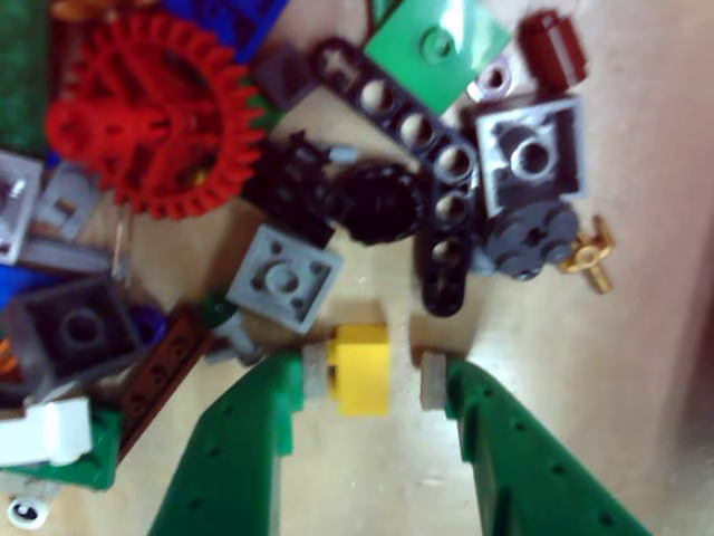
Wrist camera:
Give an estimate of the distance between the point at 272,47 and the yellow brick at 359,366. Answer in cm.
7.3 cm
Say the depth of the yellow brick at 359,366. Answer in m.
0.095 m
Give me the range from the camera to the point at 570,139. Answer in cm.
7.9 cm
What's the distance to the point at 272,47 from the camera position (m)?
0.079 m
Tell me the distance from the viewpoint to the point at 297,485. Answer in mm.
119 mm
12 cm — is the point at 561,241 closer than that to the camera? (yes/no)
yes
